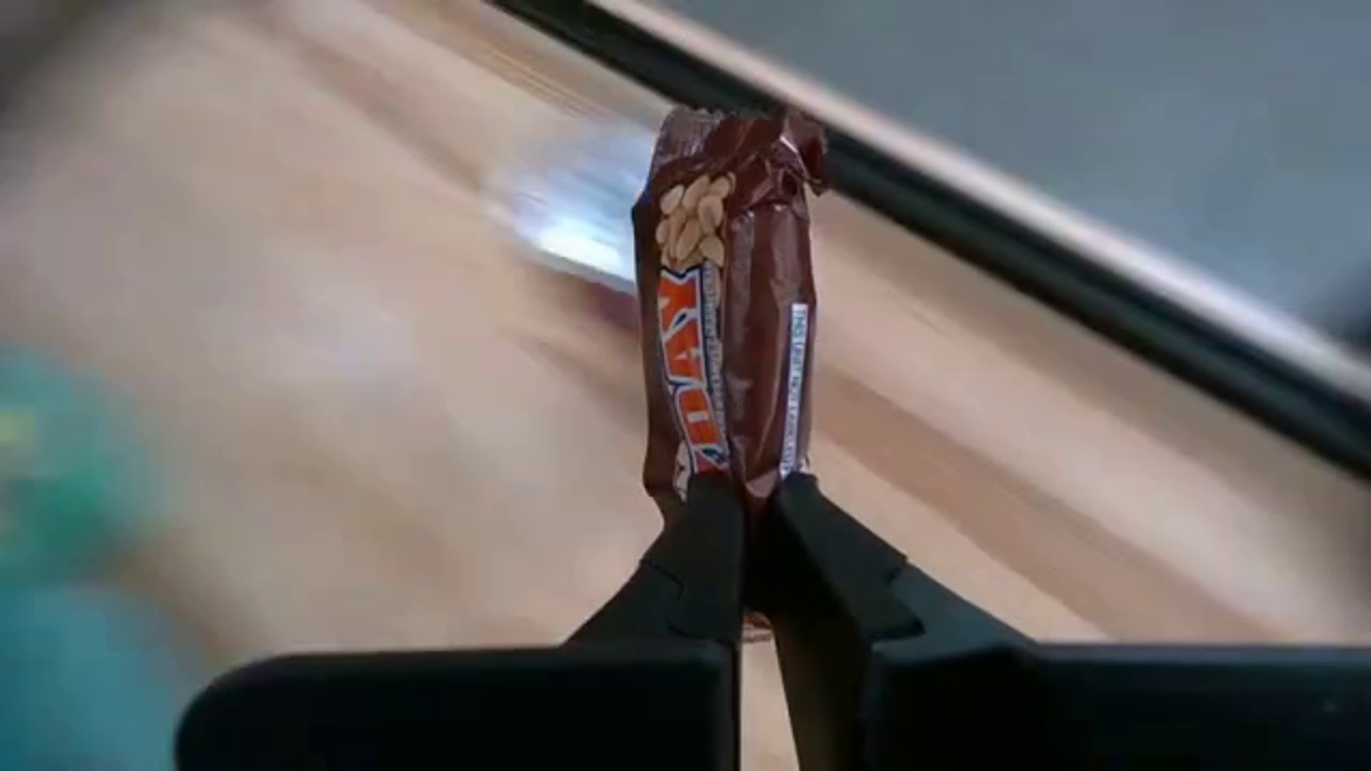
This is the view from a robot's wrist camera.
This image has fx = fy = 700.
### For a two-finger grasp, how wide is the glossy brown Payday bar at pixel (720,210) (centimetres)? Roughly is fine. Just the number.
3

### In this picture, how far from the camera is the glossy brown Payday bar at pixel (720,210) (centimetres)? Roughly is fine. Just the number.
11

### How long is the glossy brown Payday bar at pixel (720,210) (centimetres)? Roughly is fine. Just the number.
6

